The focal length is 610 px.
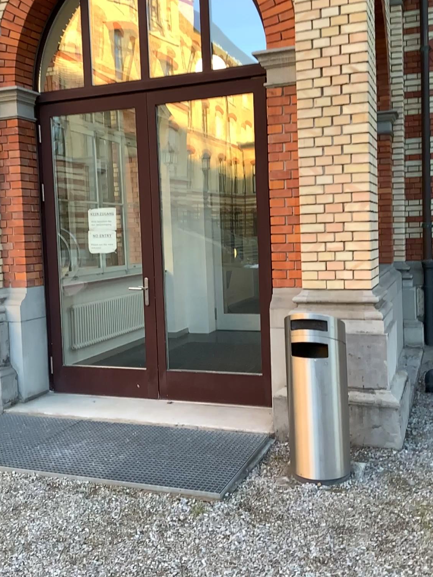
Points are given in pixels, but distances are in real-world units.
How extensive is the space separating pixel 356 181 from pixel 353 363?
1.29m

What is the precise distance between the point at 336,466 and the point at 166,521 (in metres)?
1.11

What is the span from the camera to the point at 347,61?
433 cm

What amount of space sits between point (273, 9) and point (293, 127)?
0.94 metres

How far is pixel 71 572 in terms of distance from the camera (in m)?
2.90

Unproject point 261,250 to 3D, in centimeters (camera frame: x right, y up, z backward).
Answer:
(36, 30, -484)

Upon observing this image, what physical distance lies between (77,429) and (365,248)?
8.58 feet

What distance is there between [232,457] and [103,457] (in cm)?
88

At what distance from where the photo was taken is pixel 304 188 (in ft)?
14.8

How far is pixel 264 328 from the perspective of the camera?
487 cm

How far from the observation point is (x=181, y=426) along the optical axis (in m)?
4.86

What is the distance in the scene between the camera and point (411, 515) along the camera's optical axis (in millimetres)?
3331

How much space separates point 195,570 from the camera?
2894 millimetres

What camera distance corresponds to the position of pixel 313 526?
3.25m

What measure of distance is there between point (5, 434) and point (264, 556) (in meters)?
2.54

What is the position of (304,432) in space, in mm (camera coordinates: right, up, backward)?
(537, -873, -3755)

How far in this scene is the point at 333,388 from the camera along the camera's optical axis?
3.75m

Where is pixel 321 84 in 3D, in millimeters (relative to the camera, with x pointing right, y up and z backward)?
(768, 1485, -4360)
